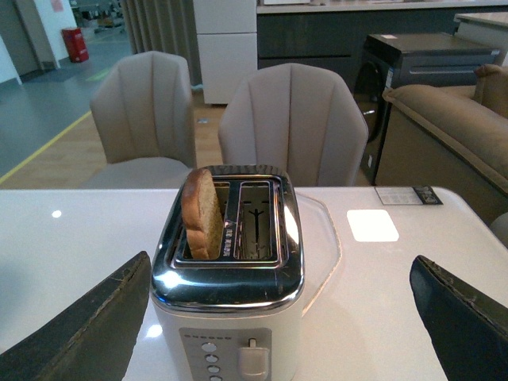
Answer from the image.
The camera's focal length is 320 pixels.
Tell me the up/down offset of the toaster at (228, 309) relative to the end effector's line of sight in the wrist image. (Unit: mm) 149 down
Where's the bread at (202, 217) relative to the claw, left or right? left
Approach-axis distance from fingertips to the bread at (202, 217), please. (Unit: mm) 196
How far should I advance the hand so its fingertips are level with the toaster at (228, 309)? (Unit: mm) 106
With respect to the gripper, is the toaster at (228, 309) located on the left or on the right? left
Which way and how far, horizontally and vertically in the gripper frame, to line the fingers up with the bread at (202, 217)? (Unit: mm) 63 left and 116 down
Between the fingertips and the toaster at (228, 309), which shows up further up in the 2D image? the fingertips
